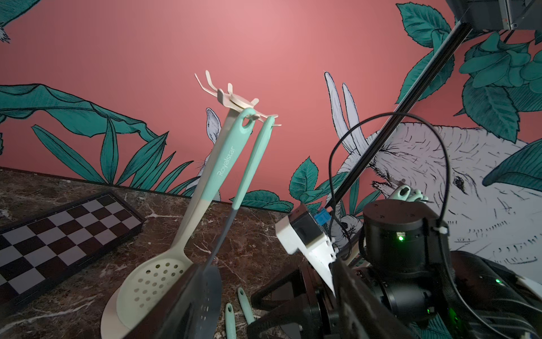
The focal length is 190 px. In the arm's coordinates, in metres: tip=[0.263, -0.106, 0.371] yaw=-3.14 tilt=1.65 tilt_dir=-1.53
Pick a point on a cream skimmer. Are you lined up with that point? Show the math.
Cream skimmer: at (155, 281)
Spot straight below the gripper: below the picture
Error right in the picture ≈ -0.062 m
Error up in the picture ≈ 0.125 m
Picture right, in the arm's axes = (cos(yaw), sin(yaw)) = (cos(-3.14), sin(-3.14)) = (-1.000, -0.002)
Picture up, in the arm's axes = (-sin(yaw), cos(yaw)) = (0.002, -1.000)
Move = error right × picture right + error up × picture up = -0.062 × (-1.000, -0.002) + 0.125 × (0.002, -1.000) = (0.062, -0.125) m
Goal = tip + move = (0.263, -0.106) + (0.062, -0.125) = (0.325, -0.231) m
Distance to move = √(0.062² + (-0.125)²) = 0.140 m
Lined up (within 0.02 m)? 0.140 ≥ 0.02, so no
